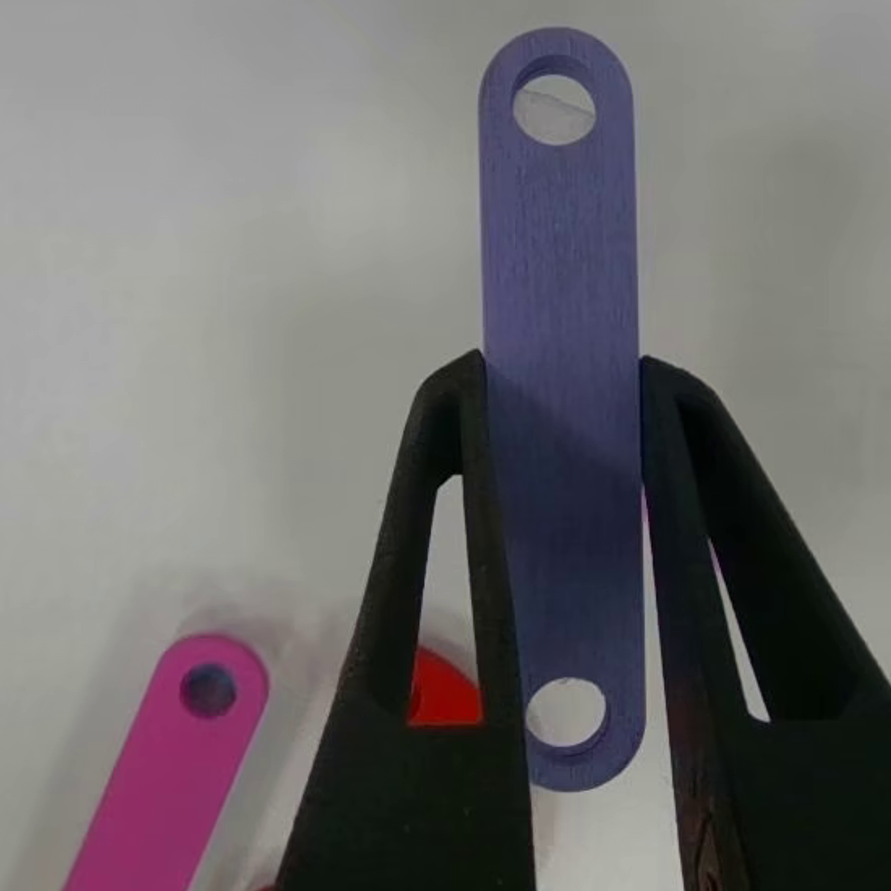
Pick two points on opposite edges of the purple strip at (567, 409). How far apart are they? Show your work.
Physical size ≈ 1.8 cm
Opposite edges: (486, 411), (638, 408)
Apparent size = √((638 - 486)² + (411 - 408)²) = 152 px
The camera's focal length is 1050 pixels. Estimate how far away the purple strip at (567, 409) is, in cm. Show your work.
Distance from the camera = focal length × physical size / apparent size = 1050 × 1.8 / 152 = 12.4 cm
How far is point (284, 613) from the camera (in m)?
0.19
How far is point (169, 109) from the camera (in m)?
0.18
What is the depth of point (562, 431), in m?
0.12
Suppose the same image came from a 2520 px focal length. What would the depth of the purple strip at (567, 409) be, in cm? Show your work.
Distance from the camera = focal length × physical size / apparent size = 2520 × 1.8 / 152 = 29.8 cm
